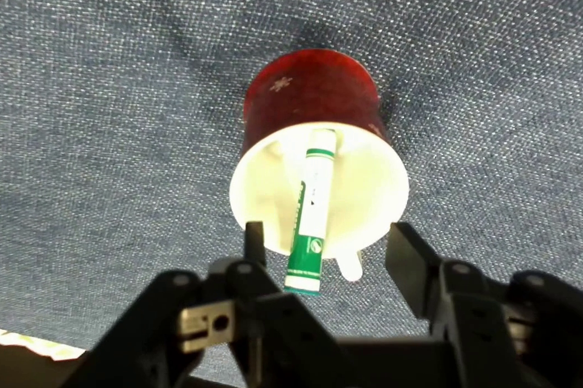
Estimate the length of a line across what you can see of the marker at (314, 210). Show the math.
True size ≈ 1.6 cm
Opposite edges: (297, 209), (327, 212)
Size in the image = sqrt((327 - 297)^2 + (212 - 209)^2) = 30 px
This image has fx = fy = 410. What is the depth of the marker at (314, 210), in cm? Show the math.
Depth = focal length * true size / size in the image = 410 * 1.6 / 30 = 21.9 cm
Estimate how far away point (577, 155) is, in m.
0.288
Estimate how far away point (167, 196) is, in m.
0.334
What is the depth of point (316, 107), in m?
0.196
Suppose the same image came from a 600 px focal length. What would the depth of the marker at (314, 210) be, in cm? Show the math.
Depth = focal length * true size / size in the image = 600 * 1.6 / 30 = 32.0 cm
